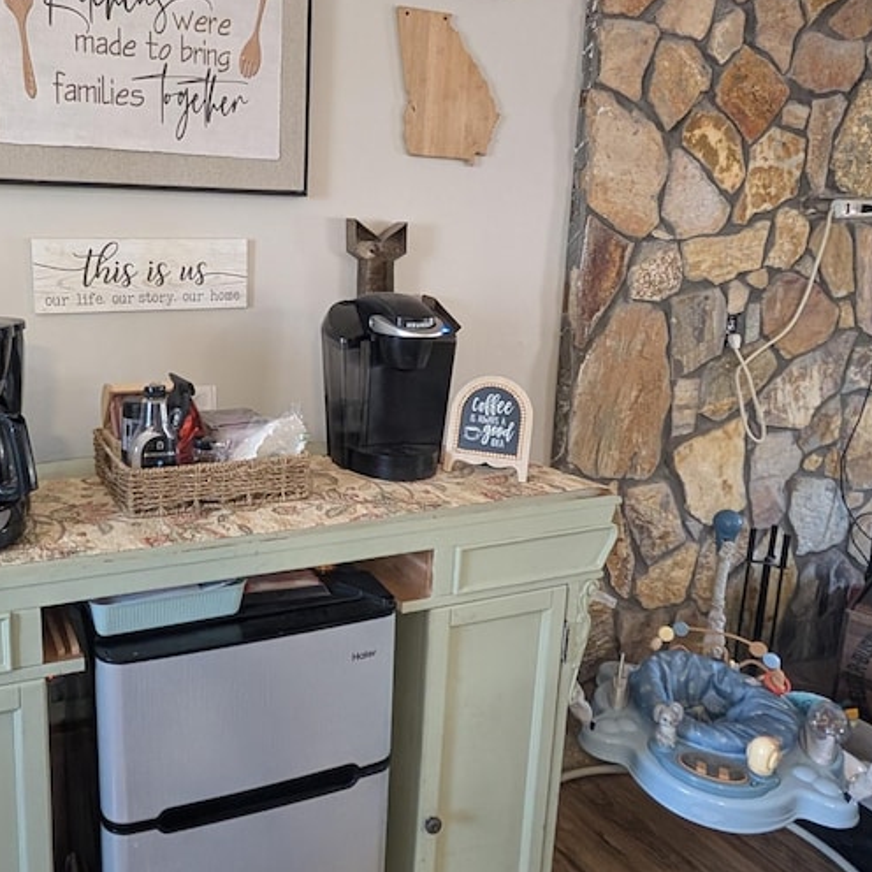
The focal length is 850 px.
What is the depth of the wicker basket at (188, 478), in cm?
131.7
